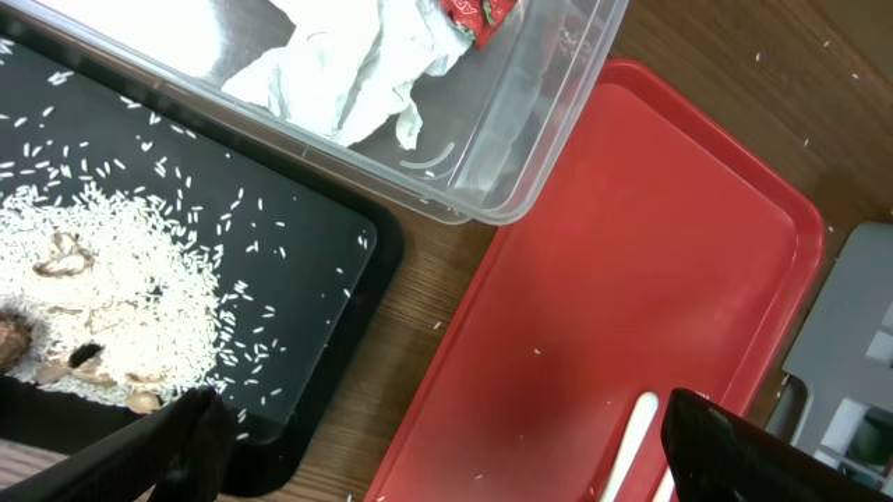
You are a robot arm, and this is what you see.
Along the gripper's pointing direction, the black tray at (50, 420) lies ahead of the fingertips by 11 centimeters.
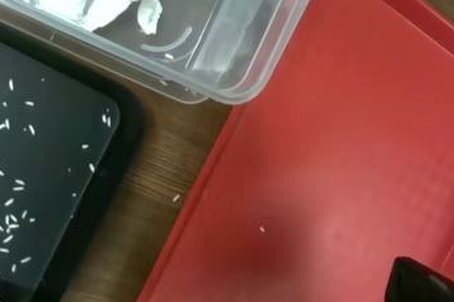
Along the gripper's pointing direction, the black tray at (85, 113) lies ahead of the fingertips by 19 centimeters.
